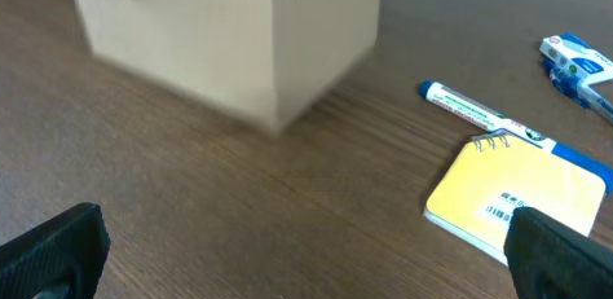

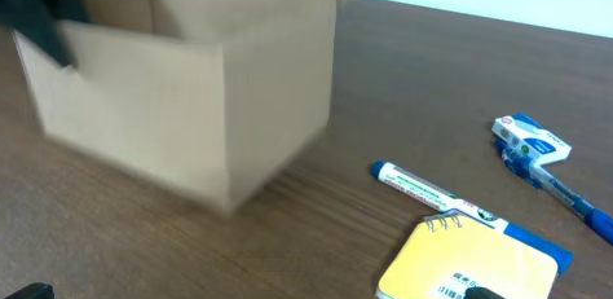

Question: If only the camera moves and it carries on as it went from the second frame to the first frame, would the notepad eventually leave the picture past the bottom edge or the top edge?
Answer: The top edge

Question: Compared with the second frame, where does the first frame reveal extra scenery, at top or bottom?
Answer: Bottom

